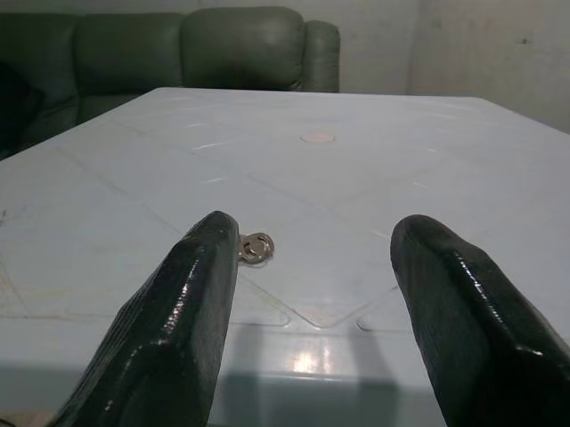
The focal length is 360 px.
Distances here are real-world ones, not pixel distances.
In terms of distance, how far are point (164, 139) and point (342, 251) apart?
1.177 feet

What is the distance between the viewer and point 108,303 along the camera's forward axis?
8.83 inches

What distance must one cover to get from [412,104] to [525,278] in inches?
24.49

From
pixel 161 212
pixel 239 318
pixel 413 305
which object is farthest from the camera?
pixel 161 212

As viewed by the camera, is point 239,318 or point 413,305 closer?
point 413,305

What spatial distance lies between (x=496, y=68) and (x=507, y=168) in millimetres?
708

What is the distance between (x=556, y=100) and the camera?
2.589ft

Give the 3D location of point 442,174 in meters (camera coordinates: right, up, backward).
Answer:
(0.181, 0.040, -0.414)

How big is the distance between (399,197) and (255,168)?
0.167 meters

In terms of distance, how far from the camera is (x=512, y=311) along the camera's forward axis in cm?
6.1

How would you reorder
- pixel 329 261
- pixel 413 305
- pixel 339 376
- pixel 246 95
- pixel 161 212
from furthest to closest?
pixel 246 95 > pixel 161 212 > pixel 329 261 > pixel 339 376 > pixel 413 305

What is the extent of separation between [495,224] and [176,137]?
0.425 metres

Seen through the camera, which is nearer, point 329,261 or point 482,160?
point 329,261

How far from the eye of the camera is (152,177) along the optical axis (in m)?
0.401

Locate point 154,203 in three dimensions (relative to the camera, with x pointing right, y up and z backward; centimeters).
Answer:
(-12.3, 0.6, -34.5)

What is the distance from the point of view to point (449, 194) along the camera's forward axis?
0.367 m

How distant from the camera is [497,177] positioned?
0.407m

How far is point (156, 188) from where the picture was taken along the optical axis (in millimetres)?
377

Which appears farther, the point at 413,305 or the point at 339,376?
the point at 339,376

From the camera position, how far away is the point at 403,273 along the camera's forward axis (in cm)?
9.8

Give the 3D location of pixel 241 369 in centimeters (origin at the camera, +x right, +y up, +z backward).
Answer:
(-2.1, -8.1, -18.3)

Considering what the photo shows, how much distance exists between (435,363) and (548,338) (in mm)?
24

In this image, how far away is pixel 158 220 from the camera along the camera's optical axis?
1.034 feet
